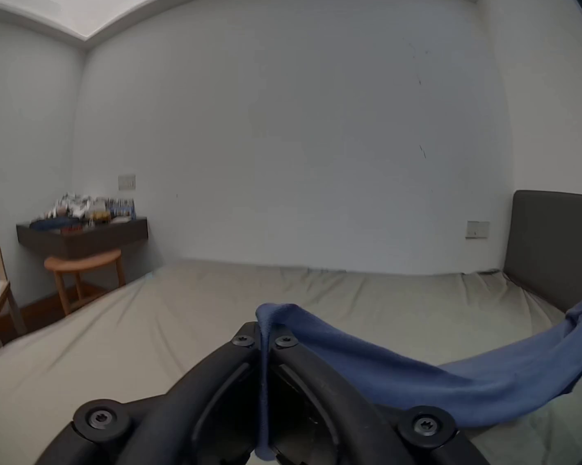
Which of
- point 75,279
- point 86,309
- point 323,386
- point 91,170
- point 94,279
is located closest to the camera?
point 323,386

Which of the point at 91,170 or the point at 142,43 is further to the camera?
the point at 91,170

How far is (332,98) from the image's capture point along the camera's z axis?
1061 millimetres

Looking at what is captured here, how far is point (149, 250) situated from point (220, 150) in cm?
82.0

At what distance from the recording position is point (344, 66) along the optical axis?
1.015 metres

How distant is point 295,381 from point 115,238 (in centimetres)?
140.7

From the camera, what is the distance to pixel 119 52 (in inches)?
44.35

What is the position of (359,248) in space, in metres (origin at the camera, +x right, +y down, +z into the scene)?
(0.359, 0.087, 1.186)

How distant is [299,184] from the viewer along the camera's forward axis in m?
1.167

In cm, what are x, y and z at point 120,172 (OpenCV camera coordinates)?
(-117.9, -41.4, 129.5)

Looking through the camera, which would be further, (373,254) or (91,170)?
(91,170)

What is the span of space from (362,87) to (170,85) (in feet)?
3.779

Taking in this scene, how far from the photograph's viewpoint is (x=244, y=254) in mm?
1277

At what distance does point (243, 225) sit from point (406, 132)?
0.996 meters

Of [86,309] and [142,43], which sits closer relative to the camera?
[86,309]

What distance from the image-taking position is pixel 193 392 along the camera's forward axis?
0.056 metres

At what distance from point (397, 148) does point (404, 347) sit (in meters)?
0.918

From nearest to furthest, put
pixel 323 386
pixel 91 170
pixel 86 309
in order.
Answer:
pixel 323 386 < pixel 86 309 < pixel 91 170

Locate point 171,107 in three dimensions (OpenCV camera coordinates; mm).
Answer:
(-720, -772, 1167)

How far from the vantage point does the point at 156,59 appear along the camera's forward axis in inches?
43.86

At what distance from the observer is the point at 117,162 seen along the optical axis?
1.285m

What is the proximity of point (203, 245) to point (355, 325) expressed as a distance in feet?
3.138

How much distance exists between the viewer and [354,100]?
3.439ft
